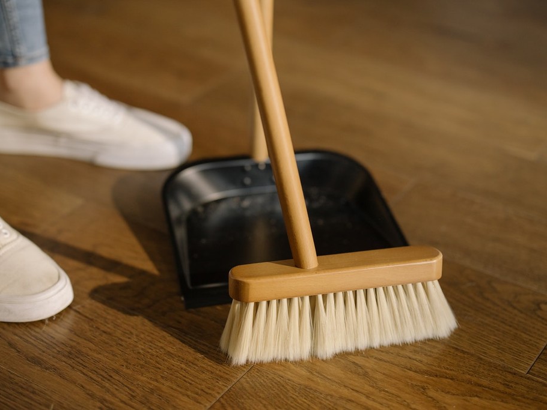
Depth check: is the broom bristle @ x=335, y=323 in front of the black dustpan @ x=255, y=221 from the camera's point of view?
Yes
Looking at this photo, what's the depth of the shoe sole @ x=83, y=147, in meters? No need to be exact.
1.29 m
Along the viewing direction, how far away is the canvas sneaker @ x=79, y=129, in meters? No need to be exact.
1.28 m
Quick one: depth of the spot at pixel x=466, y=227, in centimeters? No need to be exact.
118 cm
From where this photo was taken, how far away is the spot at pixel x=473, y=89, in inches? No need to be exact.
58 in
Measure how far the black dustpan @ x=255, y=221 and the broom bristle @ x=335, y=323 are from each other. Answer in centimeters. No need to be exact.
23 cm
